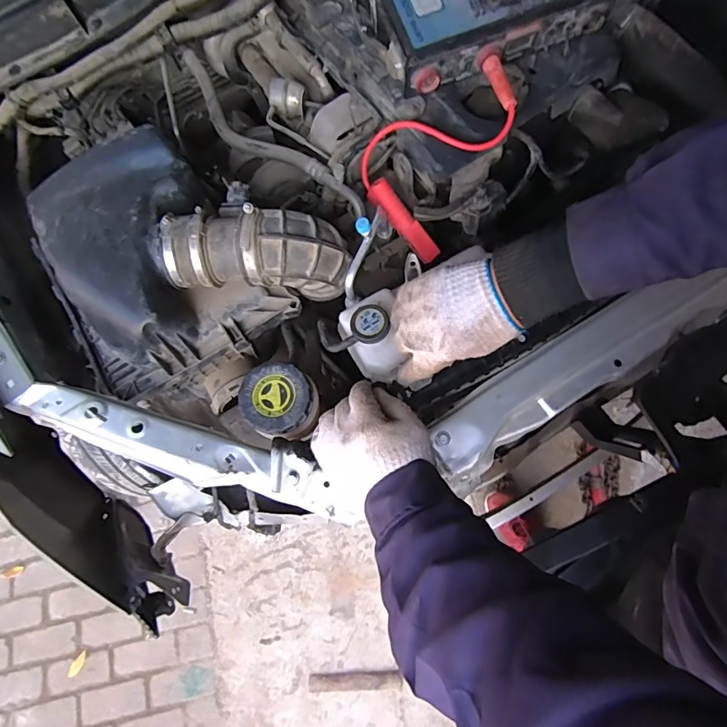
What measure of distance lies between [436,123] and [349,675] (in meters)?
1.395

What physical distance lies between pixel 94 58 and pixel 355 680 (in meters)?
1.525

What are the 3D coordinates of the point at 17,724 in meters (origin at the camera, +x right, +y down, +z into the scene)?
(-1.015, 1.060, 1.333)

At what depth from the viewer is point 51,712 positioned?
134.9cm

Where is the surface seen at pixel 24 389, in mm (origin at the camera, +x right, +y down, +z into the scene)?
(-408, 31, 547)

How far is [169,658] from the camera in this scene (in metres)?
1.395

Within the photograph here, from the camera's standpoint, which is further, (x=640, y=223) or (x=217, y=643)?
(x=217, y=643)

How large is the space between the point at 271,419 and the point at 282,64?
0.633 meters

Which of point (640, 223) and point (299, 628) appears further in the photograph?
point (299, 628)

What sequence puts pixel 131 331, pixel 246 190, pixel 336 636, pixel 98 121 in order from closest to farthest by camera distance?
pixel 131 331
pixel 246 190
pixel 98 121
pixel 336 636

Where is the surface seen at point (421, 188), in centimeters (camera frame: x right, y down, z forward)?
(8.8, -26.2, 68.1)

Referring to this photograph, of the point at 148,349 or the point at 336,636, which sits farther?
the point at 336,636

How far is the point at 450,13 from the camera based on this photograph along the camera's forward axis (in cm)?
56.3

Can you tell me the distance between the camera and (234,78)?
82.1cm

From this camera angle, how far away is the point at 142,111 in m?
0.847

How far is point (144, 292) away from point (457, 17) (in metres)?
0.508

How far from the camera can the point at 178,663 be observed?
1391 millimetres

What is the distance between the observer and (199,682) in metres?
1.377

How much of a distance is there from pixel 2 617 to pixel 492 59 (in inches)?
76.50

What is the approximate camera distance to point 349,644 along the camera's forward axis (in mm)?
1320

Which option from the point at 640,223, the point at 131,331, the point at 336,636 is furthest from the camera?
the point at 336,636

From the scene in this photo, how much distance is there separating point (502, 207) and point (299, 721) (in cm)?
145.9

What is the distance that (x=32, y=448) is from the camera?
82.1cm
